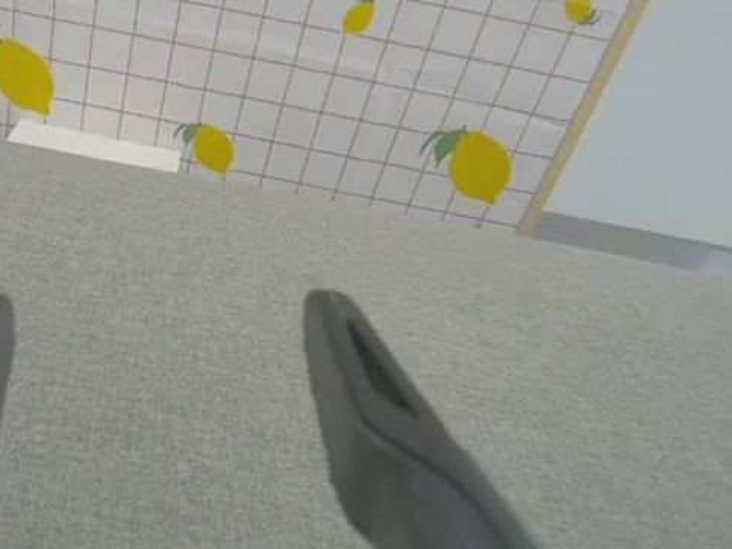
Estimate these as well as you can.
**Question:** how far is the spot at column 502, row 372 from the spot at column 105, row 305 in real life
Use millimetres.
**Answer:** 175 millimetres

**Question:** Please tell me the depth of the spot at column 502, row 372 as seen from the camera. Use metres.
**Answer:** 0.354 metres

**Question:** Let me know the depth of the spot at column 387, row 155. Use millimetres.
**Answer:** 1012 millimetres

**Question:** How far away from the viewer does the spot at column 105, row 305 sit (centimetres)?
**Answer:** 30.0 centimetres

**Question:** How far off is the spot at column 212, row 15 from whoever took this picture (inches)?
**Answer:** 34.2 inches

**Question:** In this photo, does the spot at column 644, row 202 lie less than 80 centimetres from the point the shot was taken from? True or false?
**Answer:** false

